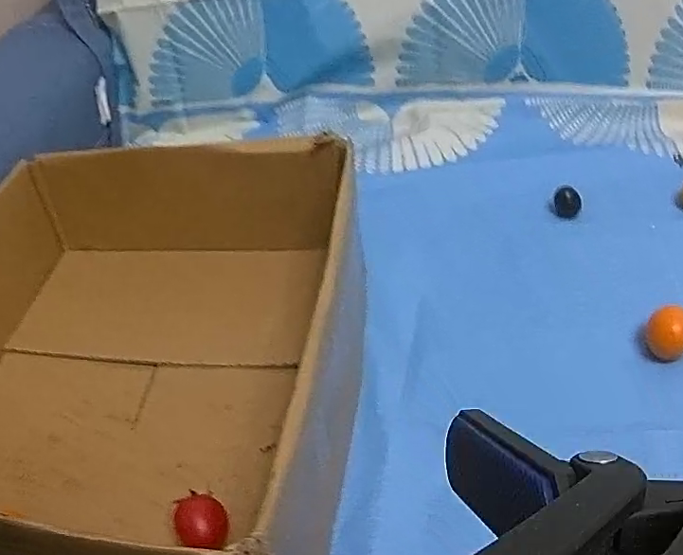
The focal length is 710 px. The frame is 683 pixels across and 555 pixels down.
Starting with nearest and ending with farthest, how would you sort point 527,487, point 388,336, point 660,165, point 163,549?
1. point 527,487
2. point 163,549
3. point 388,336
4. point 660,165

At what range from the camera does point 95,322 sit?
1.776 ft

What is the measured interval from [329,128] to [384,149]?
8.1cm

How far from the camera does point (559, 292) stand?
1.796 feet

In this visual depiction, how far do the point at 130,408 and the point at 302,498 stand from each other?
193 millimetres

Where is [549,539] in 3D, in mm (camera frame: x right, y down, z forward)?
(25, 30, 76)

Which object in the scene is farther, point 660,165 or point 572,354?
point 660,165

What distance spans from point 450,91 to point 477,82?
3.4cm

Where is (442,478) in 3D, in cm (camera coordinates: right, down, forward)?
(6.6, 12.6, 43.4)

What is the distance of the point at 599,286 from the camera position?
0.546 metres

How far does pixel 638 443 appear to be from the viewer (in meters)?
0.428

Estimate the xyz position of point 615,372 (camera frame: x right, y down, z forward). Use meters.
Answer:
(0.197, 0.068, 0.477)

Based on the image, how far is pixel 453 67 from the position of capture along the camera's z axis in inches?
30.47

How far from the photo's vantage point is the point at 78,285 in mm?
576

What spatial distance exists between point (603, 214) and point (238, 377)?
35.6 cm

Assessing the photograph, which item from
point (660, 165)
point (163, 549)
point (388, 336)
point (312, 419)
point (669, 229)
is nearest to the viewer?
point (163, 549)

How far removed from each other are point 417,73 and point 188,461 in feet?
1.720

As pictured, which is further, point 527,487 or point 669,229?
point 669,229

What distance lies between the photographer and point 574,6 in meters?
0.723

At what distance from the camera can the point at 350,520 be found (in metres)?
0.418

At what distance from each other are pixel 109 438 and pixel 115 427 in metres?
0.010

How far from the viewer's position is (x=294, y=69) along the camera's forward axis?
80.0cm

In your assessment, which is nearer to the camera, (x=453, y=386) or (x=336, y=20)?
(x=453, y=386)
